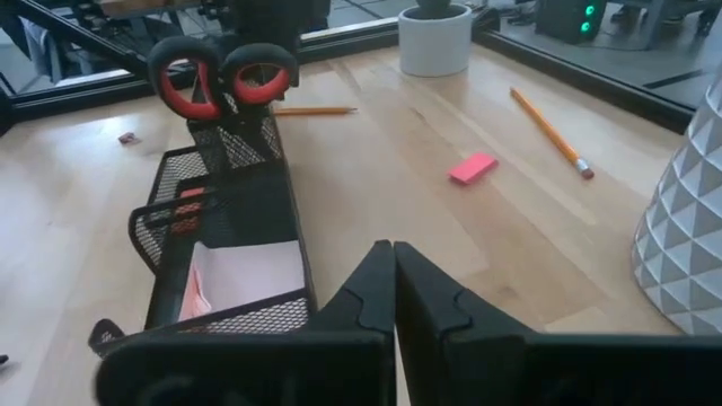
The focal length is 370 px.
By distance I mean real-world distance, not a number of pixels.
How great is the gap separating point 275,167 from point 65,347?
169mm

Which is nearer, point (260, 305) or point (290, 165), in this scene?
point (260, 305)

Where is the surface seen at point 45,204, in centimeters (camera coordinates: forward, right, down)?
(35.2, -30.2, 0.1)

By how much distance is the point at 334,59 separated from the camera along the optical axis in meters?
0.60

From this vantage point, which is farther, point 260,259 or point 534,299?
point 260,259

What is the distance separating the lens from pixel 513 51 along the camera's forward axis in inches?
20.64

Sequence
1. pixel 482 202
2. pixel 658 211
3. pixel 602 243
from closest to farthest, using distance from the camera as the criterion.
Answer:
pixel 658 211 → pixel 602 243 → pixel 482 202

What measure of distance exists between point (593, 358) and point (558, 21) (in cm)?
369.7

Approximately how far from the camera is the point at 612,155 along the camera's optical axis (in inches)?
12.73

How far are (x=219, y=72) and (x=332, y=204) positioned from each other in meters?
0.15

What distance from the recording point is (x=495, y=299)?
220mm

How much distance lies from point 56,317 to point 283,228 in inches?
6.25

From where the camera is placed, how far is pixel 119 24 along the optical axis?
1502mm

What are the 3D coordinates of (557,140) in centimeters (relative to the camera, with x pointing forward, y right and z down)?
(34.3, 18.6, -5.9)

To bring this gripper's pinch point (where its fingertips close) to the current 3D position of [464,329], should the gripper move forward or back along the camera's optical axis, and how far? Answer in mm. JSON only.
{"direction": "back", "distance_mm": 49}

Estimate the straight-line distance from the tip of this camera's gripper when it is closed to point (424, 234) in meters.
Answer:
0.17

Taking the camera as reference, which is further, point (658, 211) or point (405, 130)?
point (405, 130)

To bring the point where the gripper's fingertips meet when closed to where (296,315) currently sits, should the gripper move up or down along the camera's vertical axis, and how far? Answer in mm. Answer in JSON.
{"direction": "down", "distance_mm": 36}

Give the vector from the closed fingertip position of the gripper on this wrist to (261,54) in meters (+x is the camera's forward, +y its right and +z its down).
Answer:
(0.073, -0.059, -0.093)

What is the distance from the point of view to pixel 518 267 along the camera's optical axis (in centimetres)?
23.6

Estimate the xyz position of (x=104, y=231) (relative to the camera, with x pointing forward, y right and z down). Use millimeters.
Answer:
(310, -216, 24)

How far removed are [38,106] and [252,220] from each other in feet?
1.60

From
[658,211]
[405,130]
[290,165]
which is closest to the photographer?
[658,211]

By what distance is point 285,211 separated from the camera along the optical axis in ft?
0.86

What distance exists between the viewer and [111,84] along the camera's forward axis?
56.7cm

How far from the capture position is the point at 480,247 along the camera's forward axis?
0.25 meters

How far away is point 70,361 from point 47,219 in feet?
0.60
